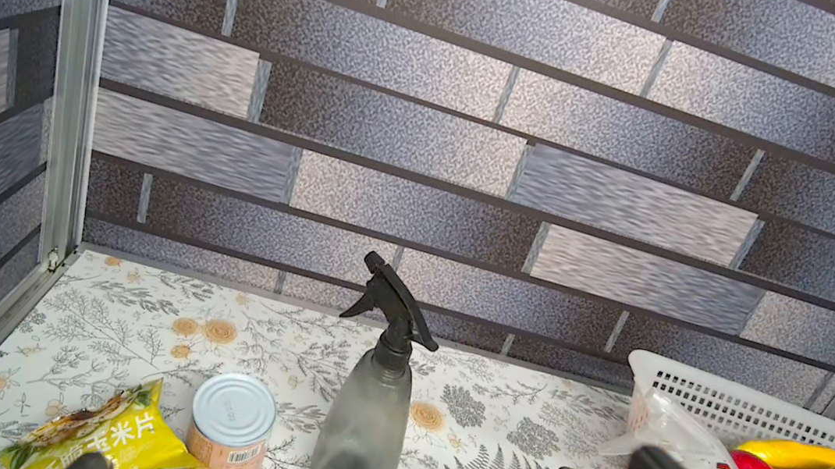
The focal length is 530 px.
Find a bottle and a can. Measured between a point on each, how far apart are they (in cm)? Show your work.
Bottle: at (357, 451), depth ≈ 45.6 cm
Can: at (232, 399), depth ≈ 47.4 cm
Offset across the image ≈ 11.8 cm
Depth offset = 47.4 − 45.6 = 1.8 cm
Distance = √(offset across the image² + depth offset²) = √(11.8² + 1.8²) = 11.9 cm
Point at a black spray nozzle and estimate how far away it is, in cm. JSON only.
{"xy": [389, 295], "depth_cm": 44.5}
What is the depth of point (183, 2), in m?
0.620
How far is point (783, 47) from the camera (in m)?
0.656
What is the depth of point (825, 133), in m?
0.695
